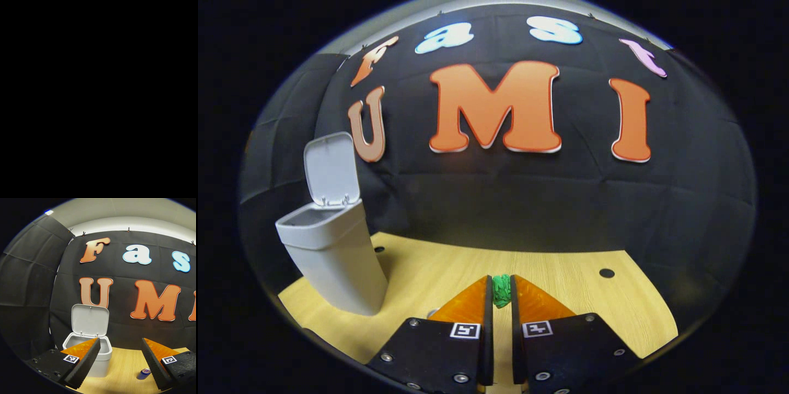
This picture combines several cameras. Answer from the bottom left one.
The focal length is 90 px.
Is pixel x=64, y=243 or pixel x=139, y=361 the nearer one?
Pixel x=139, y=361

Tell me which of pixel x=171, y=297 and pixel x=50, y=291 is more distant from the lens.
Pixel x=50, y=291

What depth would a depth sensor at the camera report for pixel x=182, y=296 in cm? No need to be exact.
45cm

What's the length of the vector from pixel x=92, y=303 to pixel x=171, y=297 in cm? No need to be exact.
68cm

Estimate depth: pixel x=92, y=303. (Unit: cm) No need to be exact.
78cm

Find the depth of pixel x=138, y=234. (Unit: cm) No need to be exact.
61cm

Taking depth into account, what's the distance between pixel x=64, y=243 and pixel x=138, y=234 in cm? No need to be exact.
89cm

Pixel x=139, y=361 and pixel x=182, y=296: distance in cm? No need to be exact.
70cm

